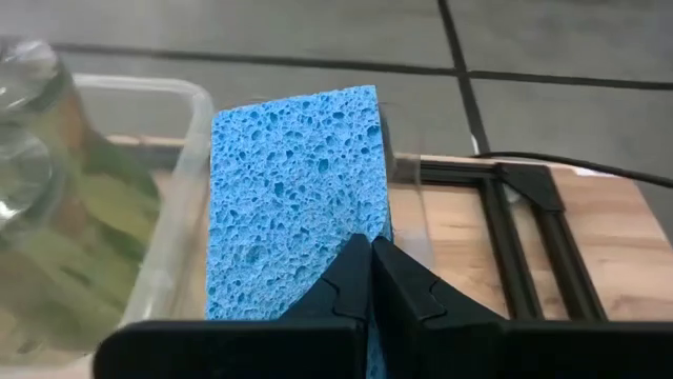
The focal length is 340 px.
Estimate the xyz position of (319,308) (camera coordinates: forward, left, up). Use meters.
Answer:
(0.061, 0.003, -0.021)

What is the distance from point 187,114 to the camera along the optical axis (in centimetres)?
24.8

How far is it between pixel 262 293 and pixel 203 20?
8.124 feet

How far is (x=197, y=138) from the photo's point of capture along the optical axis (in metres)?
0.221

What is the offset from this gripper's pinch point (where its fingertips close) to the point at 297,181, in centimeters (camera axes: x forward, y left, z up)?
(0.8, 2.4, 2.2)

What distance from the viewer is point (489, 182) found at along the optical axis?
0.377 meters

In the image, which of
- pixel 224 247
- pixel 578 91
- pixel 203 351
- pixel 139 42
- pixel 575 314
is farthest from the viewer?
pixel 139 42

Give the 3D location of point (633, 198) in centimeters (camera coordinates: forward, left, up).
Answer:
(39.0, -34.6, -0.6)

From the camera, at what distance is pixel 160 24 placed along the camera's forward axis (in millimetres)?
2139

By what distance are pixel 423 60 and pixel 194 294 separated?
1.862 metres

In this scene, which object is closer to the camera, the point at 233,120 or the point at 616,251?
the point at 233,120

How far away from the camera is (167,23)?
2144mm

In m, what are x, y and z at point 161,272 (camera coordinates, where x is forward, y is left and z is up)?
(0.178, 0.092, -0.042)

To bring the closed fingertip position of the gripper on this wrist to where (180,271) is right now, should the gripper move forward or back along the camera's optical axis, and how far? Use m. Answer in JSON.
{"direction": "forward", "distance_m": 0.075}

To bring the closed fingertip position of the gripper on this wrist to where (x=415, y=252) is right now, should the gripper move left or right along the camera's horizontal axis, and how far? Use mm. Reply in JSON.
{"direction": "right", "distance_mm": 71}

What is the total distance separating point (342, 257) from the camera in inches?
3.39

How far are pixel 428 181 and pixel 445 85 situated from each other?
1.528m

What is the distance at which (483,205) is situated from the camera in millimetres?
378

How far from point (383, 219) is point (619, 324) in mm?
74

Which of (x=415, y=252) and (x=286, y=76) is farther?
(x=286, y=76)

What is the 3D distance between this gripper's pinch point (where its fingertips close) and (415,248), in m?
0.251

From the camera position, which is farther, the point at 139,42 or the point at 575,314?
the point at 139,42

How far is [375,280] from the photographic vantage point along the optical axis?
89mm

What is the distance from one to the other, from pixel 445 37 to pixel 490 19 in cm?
35.3

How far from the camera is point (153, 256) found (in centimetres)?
18.1

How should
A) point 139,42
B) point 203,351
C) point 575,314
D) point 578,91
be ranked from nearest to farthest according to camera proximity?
point 203,351, point 575,314, point 578,91, point 139,42

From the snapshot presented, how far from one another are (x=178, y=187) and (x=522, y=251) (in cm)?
30.8
